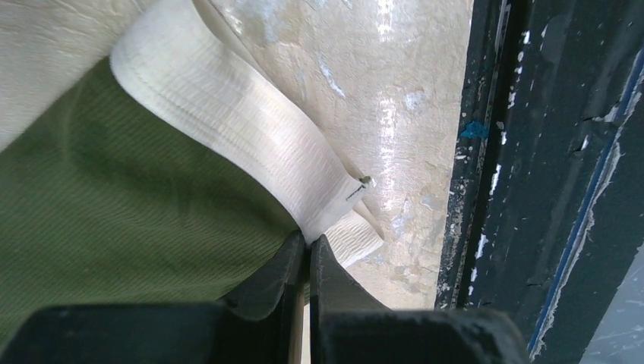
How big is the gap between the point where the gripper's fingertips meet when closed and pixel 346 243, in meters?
0.036

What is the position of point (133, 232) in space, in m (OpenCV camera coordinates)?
(-0.095, 0.024, 0.160)

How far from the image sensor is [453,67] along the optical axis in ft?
0.484

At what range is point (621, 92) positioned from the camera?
158 millimetres

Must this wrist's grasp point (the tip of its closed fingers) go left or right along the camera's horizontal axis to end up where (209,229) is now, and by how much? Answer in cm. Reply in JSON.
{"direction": "left", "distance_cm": 5.0}

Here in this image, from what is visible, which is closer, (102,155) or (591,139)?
(102,155)

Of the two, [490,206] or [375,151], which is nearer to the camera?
[375,151]

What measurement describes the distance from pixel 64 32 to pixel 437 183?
0.576 feet

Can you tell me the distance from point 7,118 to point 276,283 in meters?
0.134

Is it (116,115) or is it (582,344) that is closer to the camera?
(116,115)

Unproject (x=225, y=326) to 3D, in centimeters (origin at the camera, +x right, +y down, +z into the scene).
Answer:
(-1.1, 1.6, 3.7)

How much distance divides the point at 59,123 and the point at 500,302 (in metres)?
0.269

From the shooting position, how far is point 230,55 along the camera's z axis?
130 millimetres

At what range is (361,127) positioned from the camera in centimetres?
15.4

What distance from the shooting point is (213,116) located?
13.8 centimetres

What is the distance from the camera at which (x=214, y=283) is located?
0.585 feet

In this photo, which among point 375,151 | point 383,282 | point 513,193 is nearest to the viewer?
point 375,151

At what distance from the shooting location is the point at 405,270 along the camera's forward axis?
0.203 m

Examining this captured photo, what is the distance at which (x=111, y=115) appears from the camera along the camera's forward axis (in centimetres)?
13.3

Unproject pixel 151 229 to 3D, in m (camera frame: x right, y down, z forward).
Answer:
(-0.086, 0.023, 0.160)

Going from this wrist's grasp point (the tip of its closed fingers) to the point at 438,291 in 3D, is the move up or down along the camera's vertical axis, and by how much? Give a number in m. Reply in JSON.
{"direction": "down", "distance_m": 0.047}

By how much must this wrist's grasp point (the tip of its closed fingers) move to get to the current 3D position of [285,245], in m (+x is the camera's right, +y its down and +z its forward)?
(-0.008, -0.001, -0.026)

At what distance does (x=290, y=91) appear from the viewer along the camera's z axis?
142mm

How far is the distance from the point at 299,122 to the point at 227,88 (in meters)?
0.033

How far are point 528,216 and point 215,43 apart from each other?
18.9 cm

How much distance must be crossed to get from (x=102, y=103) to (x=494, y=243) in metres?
0.215

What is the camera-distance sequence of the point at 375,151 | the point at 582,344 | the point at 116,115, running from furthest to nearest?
the point at 582,344 > the point at 375,151 > the point at 116,115
